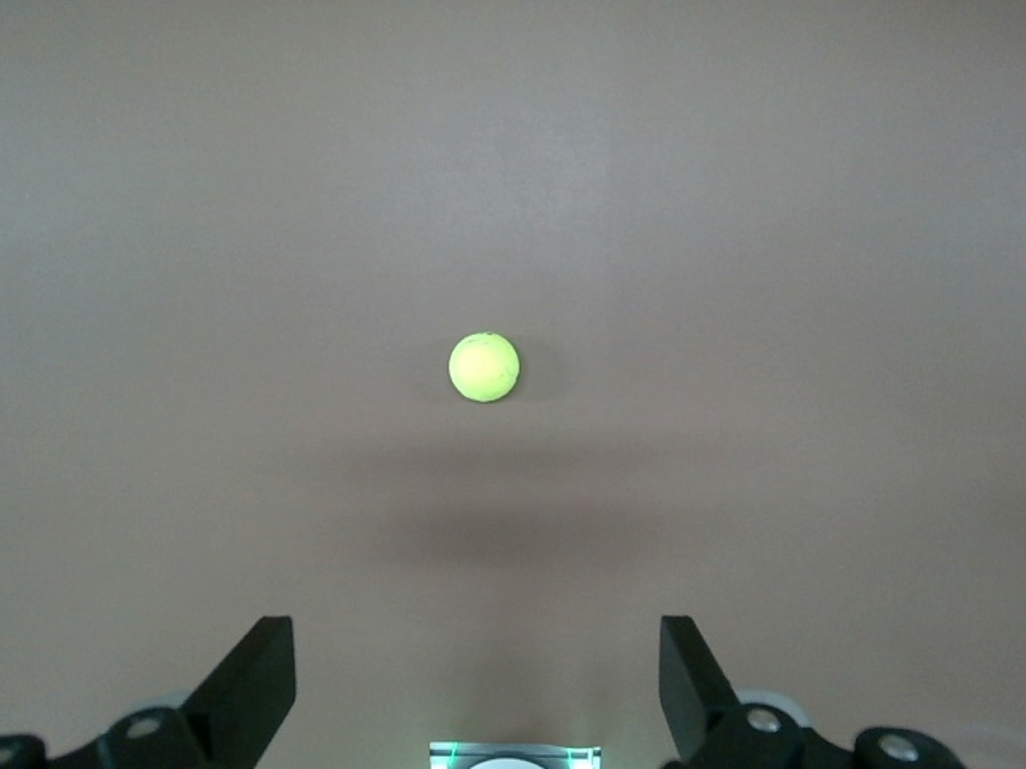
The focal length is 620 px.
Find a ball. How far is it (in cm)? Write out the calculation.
Location: (484, 366)
Edge pixels: (448, 367), (520, 367)
Apparent size = 520 - 448 = 72 px
Real size ~ 6.7 cm
Depth = focal length * real size / apparent size = 620 * 6.7 / 72 = 57.7 cm
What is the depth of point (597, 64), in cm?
57.3
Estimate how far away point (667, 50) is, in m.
0.569
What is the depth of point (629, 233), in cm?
59.7
